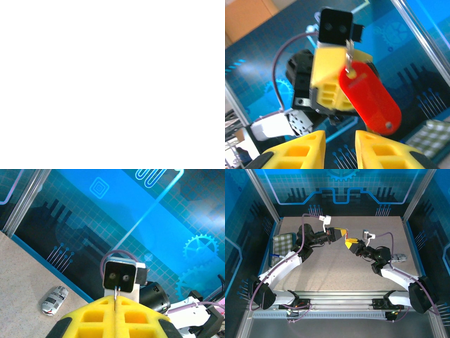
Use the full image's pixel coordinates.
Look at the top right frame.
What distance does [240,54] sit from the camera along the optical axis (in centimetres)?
74.6

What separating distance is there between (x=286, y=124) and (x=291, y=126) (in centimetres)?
2.0

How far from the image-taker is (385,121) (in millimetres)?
94

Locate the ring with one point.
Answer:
[349,52]

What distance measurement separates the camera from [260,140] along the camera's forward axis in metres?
0.389

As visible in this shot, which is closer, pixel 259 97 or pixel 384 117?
pixel 384 117

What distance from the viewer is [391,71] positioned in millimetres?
736

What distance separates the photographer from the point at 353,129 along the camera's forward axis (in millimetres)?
728

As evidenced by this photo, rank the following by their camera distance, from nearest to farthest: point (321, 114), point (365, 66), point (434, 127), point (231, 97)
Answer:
point (365, 66)
point (321, 114)
point (434, 127)
point (231, 97)

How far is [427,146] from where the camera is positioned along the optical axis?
547 millimetres

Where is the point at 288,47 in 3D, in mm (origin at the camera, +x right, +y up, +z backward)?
(-266, 209, -743)

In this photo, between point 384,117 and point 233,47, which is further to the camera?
point 233,47

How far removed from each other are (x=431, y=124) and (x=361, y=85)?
28.60 inches

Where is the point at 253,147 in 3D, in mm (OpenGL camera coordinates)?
(-238, -176, -385)

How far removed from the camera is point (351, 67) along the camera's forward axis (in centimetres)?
8.8

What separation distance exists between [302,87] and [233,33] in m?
2.082

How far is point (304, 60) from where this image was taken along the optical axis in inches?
6.46

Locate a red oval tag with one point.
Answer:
(370,98)

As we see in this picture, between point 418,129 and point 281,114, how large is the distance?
0.658m
